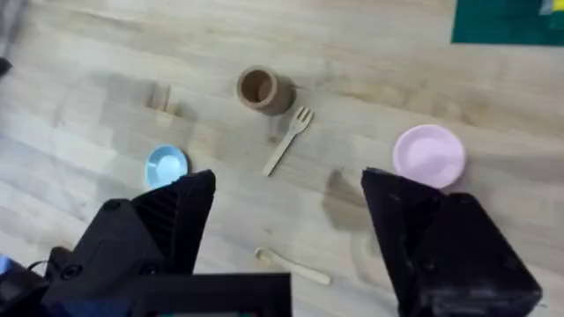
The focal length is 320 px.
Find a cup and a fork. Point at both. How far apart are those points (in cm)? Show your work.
Cup: pixel (260, 90), depth ~ 46.8 cm
Fork: pixel (288, 140), depth ~ 45.8 cm
Difference in the image plane ~ 8.4 cm
Depth difference = 46.8 - 45.8 = 1.0 cm
Total distance = sqrt(difference in the image plane**2 + depth difference**2) = sqrt(8.4**2 + 1.0**2) = 8.5 cm
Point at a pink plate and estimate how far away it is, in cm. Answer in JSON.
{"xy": [428, 154], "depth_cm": 39.4}
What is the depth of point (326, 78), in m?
0.448
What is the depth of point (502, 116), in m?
0.375
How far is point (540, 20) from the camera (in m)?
0.368
